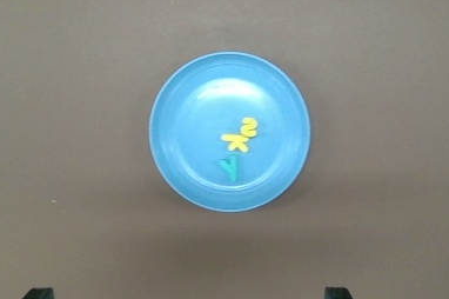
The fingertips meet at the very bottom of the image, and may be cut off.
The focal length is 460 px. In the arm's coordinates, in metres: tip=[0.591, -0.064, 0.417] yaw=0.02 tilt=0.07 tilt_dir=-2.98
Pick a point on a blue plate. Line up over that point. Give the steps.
Blue plate: at (230, 120)
Where the gripper would land: (233, 142)
Offset right in the image ≈ -0.003 m
Offset up in the image ≈ 0.027 m
Image right, in the arm's axes = (cos(yaw), sin(yaw)) = (cos(0.02), sin(0.02)) = (1.000, 0.020)
Image up, in the arm's axes = (-sin(yaw), cos(yaw)) = (-0.020, 1.000)
Move = offset right × image right + offset up × image up = -0.003 × (1.000, 0.020) + 0.027 × (-0.020, 1.000) = (-0.004, 0.027) m
Target = tip + move = (0.591, -0.064) + (-0.004, 0.027) = (0.587, -0.037) m
Distance to move = √((-0.004)² + 0.027²) = 0.027 m
Already lined up (within 0.02 m)? 0.027 ≥ 0.02, so no
